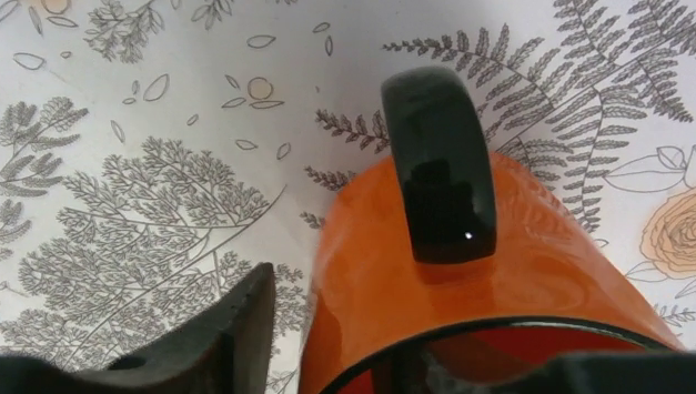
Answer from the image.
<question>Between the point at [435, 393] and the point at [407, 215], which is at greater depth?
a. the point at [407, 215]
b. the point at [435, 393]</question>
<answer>a.</answer>
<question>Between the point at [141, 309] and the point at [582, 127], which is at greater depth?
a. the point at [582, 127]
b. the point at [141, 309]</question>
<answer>b.</answer>
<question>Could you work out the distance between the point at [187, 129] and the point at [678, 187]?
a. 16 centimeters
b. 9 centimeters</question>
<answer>a.</answer>
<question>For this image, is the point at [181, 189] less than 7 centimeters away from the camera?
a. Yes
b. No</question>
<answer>b.</answer>
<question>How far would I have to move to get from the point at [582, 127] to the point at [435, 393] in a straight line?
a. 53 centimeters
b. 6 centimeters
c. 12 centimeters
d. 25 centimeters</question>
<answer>c.</answer>
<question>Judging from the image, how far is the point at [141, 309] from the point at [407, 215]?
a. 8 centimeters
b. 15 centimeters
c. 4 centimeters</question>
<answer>b.</answer>
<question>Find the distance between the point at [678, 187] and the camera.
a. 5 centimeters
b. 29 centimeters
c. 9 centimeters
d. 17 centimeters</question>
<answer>d.</answer>
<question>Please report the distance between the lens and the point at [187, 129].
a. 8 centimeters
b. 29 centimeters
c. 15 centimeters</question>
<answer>c.</answer>
